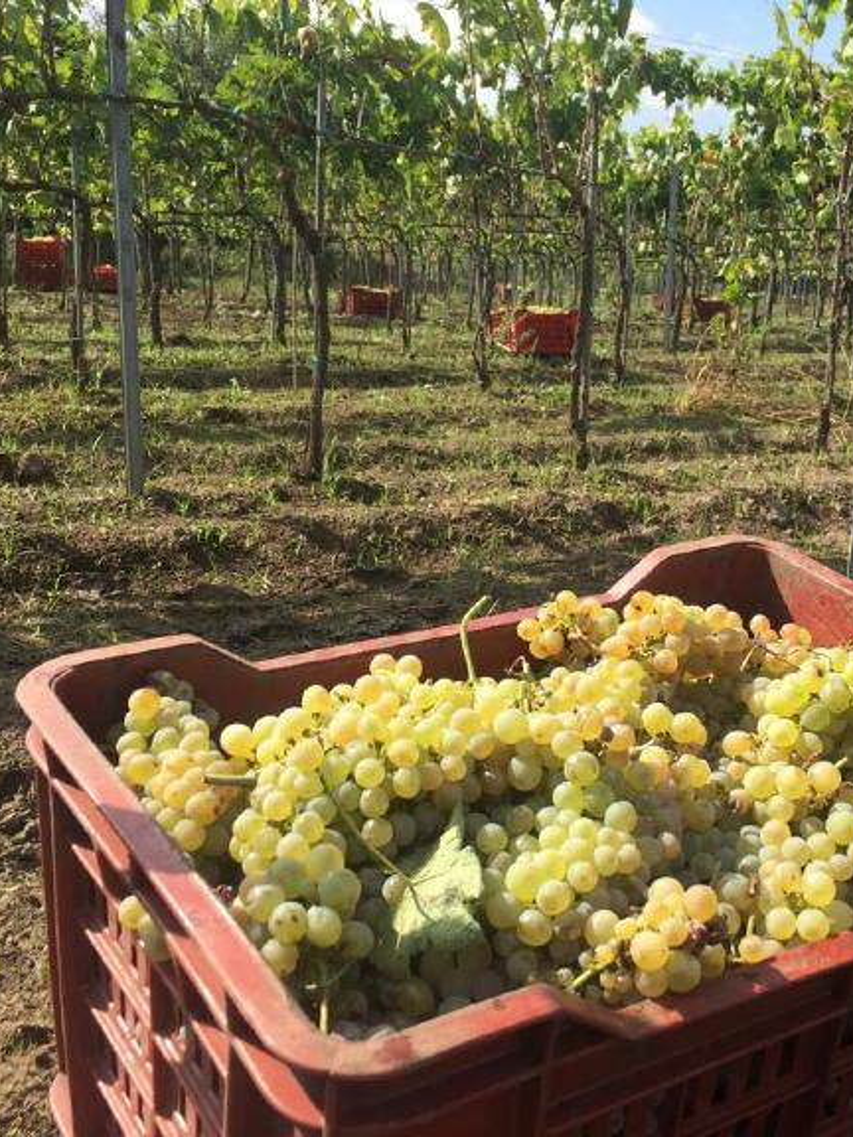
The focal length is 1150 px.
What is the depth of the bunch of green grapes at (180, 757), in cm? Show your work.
Opposite edges: (128, 696), (230, 824)
Actual span ≈ 21.6 cm
Span in pixels = √((230 - 128)² + (824 - 696)²) = 164 px
Distance = focal length · actual span / span in pixels = 1150 · 21.6 / 164 = 151.5 cm
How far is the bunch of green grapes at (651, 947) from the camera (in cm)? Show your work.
Opposite edges: (569, 993), (729, 905)
Actual span ≈ 20.4 cm
Span in pixels = √((729 - 569)² + (993 - 905)²) = 183 px
Distance = focal length · actual span / span in pixels = 1150 · 20.4 / 183 = 128.2 cm
